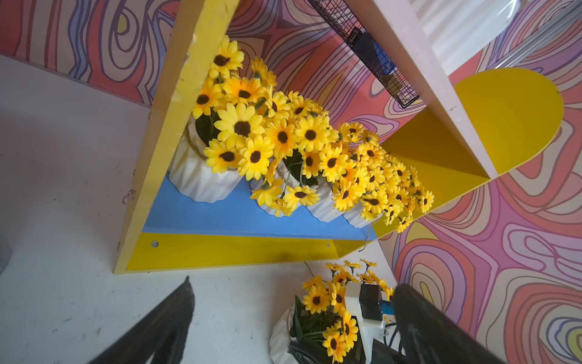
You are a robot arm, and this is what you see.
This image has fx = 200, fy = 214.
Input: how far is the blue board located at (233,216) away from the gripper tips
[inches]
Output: Approx. 8.2 in
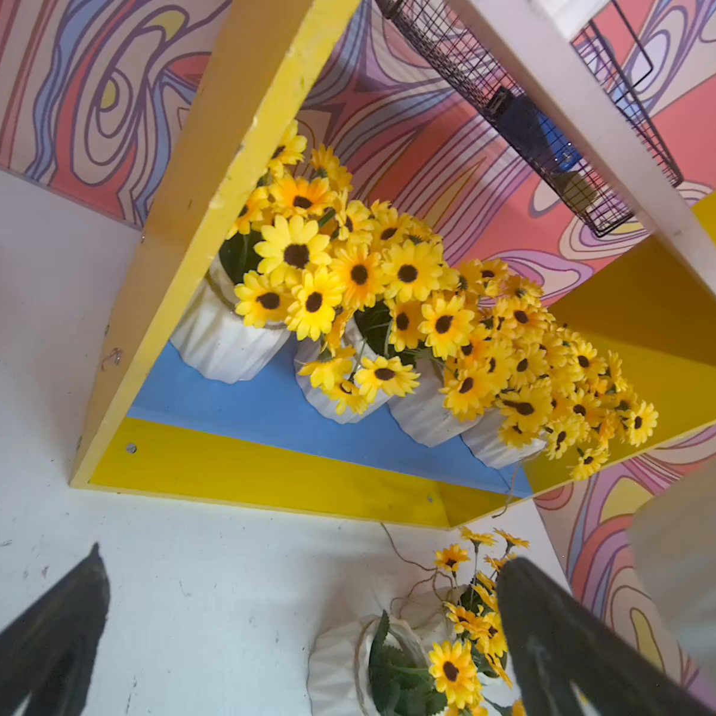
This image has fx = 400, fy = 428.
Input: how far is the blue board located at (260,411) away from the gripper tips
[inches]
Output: Approx. 9.2 in
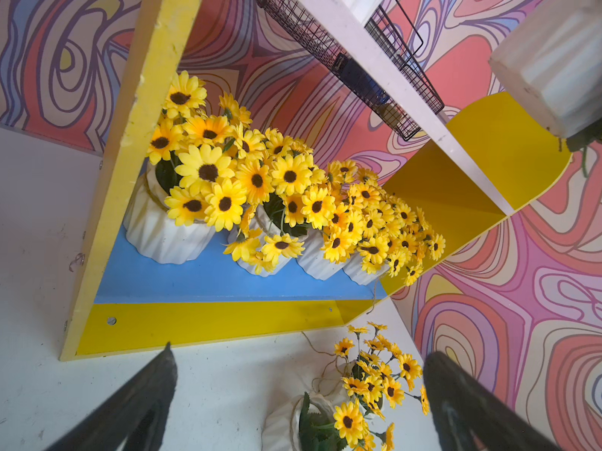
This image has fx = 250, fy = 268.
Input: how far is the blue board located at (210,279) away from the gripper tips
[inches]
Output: Approx. 9.0 in
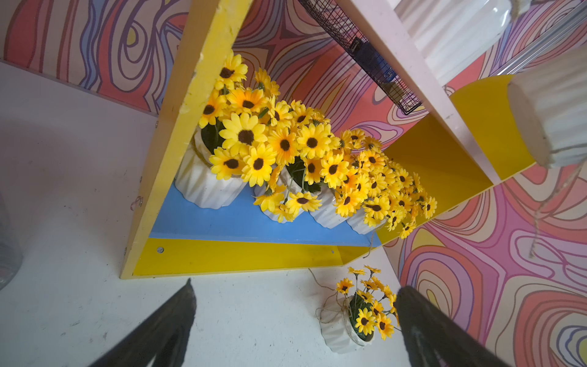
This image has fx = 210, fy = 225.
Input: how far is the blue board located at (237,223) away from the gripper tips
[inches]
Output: Approx. 8.4 in
